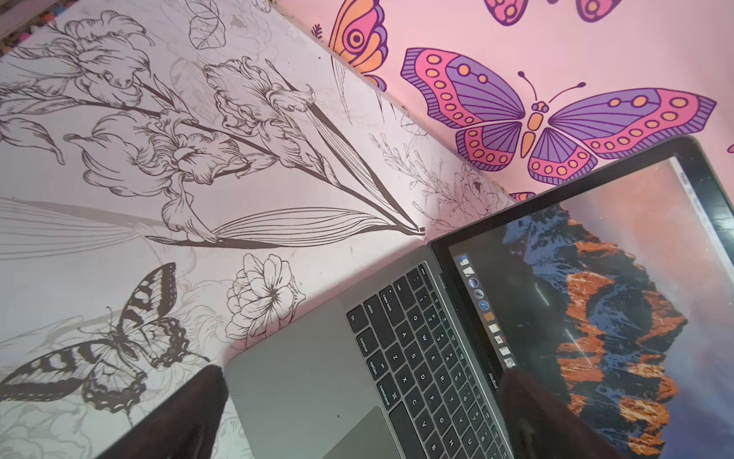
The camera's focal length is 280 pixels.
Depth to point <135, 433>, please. Approx. 6.4 cm.
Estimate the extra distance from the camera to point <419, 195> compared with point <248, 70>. Approx. 7.1 cm.
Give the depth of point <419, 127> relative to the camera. Approx. 35.8 cm.
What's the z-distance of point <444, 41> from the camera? Approx. 30.4 cm.
